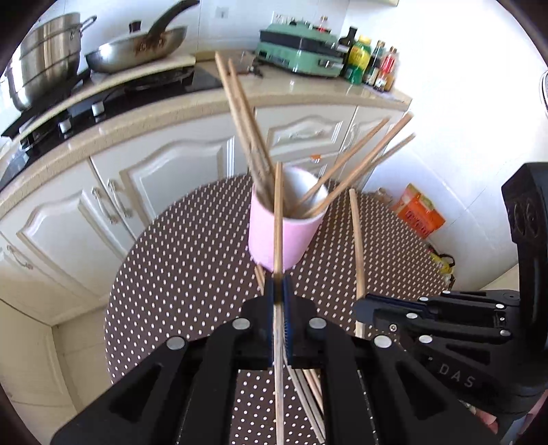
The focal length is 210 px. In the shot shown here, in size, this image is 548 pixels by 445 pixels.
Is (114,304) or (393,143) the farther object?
(393,143)

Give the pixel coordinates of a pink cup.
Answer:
(287, 236)

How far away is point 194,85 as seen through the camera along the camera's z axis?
16.34 inches

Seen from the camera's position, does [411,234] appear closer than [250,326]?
No

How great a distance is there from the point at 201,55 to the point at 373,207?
2.922ft

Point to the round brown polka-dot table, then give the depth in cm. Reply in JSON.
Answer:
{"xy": [192, 253], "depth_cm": 26.9}

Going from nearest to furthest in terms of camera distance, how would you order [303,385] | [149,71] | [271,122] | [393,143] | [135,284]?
1. [303,385]
2. [135,284]
3. [149,71]
4. [271,122]
5. [393,143]

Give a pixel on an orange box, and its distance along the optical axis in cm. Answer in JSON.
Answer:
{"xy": [417, 212], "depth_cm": 90.3}

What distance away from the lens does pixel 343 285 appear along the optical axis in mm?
276

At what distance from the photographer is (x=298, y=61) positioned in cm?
52.2

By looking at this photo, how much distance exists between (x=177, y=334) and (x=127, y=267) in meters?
0.12

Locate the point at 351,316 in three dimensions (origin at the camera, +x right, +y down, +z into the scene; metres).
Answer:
(0.100, 0.116, 0.251)

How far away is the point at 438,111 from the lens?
0.61 m

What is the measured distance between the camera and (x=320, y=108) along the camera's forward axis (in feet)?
1.78

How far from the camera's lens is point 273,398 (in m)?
0.18

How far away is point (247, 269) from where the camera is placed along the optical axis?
0.882 ft

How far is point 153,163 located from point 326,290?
44.5 centimetres

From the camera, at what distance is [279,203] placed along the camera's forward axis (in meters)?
0.14

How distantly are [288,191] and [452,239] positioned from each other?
3.433 feet

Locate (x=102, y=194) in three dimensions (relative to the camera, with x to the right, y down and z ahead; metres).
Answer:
(-0.412, -0.081, 0.372)
